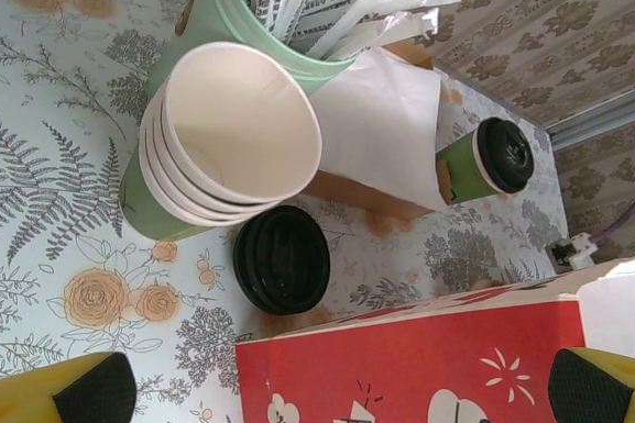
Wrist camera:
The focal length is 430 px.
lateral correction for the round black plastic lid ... Left.
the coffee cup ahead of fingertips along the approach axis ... 364 millimetres.
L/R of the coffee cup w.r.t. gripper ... Right.
